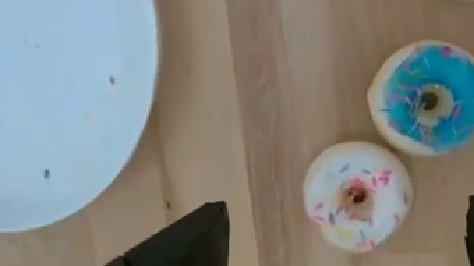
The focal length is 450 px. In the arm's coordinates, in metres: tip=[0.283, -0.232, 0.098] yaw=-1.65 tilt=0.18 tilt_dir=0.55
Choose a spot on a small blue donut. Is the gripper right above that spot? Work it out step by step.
Small blue donut: pixel (430, 91)
Going straight down, the gripper lands at: (349, 127)
Error right in the image ~ 0.035 m
Error up in the image ~ 0.019 m
Image right, in the arm's axes = (cos(yaw), sin(yaw)) = (cos(-1.65), sin(-1.65)) = (-0.079, -0.997)
Image up, in the arm's axes = (-sin(yaw), cos(yaw)) = (0.997, -0.079)
Move = error right * image right + error up * image up = 0.035 * (-0.079, -0.997) + 0.019 * (0.997, -0.079) = (0.016, -0.036) m
Target = tip + move = (0.283, -0.232) + (0.016, -0.036) = (0.299, -0.268) m
Length of the move = sqrt(0.016**2 + (-0.036)**2) = 0.039 m
Lined up (within 0.02 m)? 0.039 >= 0.02, so no
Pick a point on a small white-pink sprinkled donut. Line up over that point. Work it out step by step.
Small white-pink sprinkled donut: pixel (358, 187)
Going straight down, the gripper lands at: (349, 127)
Error right in the image ~ 0.006 m
Error up in the image ~ -0.025 m
Image right, in the arm's axes = (cos(yaw), sin(yaw)) = (cos(-1.65), sin(-1.65)) = (-0.079, -0.997)
Image up, in the arm's axes = (-sin(yaw), cos(yaw)) = (0.997, -0.079)
Move = error right * image right + error up * image up = 0.006 * (-0.079, -0.997) + (-0.025) * (0.997, -0.079) = (-0.025, -0.004) m
Target = tip + move = (0.283, -0.232) + (-0.025, -0.004) = (0.258, -0.236) m
Length of the move = sqrt((-0.025)**2 + (-0.004)**2) = 0.025 m
Lined up before the move (within 0.02 m)? 0.025 >= 0.02, so no
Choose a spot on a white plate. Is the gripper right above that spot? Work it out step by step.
White plate: pixel (6, 48)
Going straight down, the gripper lands at: (349, 127)
Error right in the image ~ -0.171 m
Error up in the image ~ 0.038 m
Image right, in the arm's axes = (cos(yaw), sin(yaw)) = (cos(-1.65), sin(-1.65)) = (-0.079, -0.997)
Image up, in the arm's axes = (-sin(yaw), cos(yaw)) = (0.997, -0.079)
Move = error right * image right + error up * image up = -0.171 * (-0.079, -0.997) + 0.038 * (0.997, -0.079) = (0.051, 0.167) m
Target = tip + move = (0.283, -0.232) + (0.051, 0.167) = (0.334, -0.065) m
Length of the move = sqrt(0.051**2 + 0.167**2) = 0.175 m
Lined up (within 0.02 m)? 0.175 >= 0.02, so no
